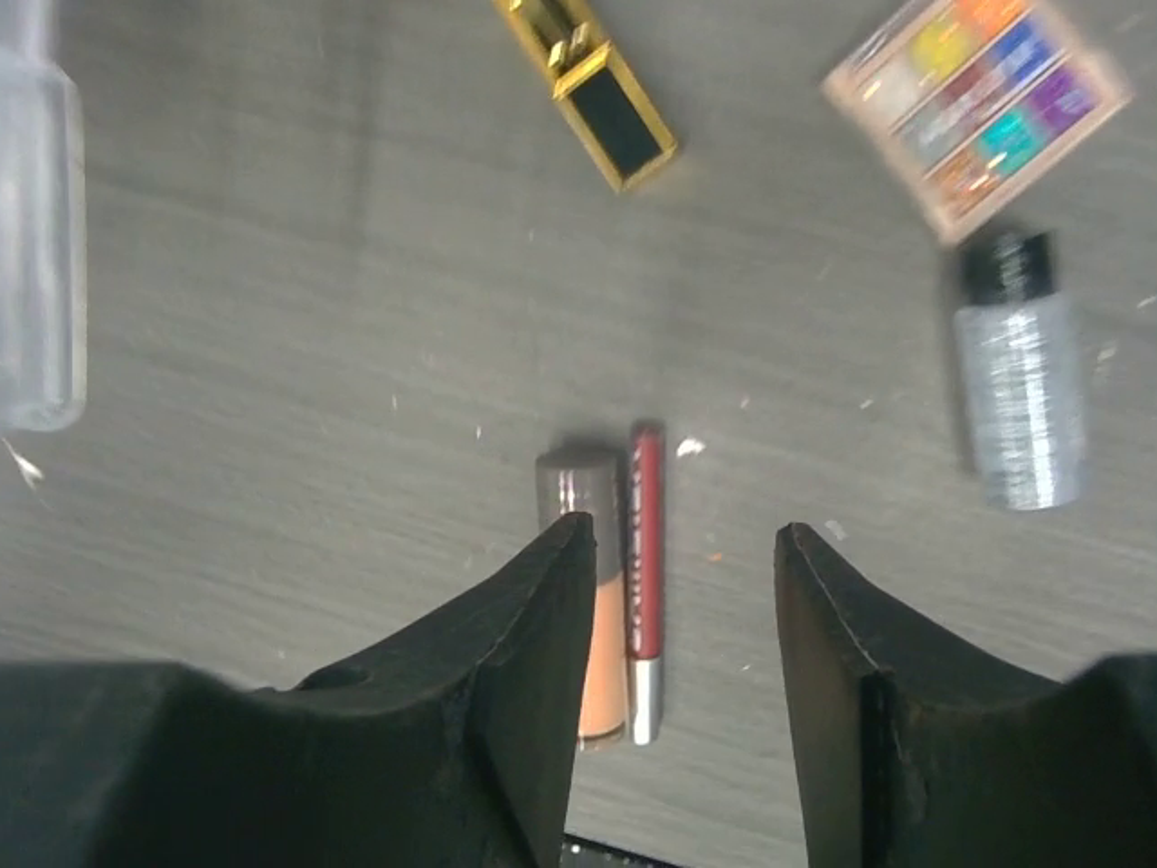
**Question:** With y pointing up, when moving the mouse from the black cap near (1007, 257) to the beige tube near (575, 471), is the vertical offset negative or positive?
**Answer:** negative

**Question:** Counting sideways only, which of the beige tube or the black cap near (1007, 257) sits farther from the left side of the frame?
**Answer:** the black cap

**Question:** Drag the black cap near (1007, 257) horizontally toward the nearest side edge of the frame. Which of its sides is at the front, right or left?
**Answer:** right

